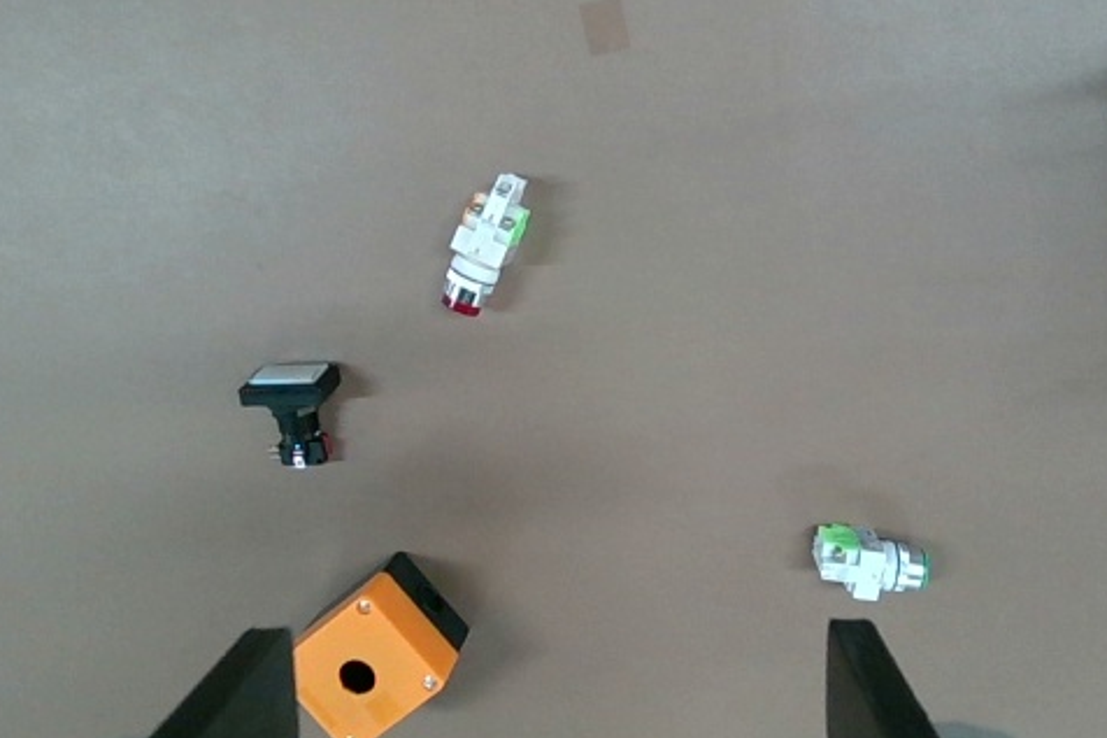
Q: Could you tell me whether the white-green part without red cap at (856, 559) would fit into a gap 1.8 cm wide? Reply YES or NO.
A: NO
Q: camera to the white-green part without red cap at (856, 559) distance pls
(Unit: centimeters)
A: 51.1 cm
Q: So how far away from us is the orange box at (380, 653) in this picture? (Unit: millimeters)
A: 513 mm
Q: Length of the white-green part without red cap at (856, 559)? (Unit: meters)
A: 0.067 m
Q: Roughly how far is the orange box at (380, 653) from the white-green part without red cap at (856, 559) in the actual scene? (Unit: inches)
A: 10.9 in
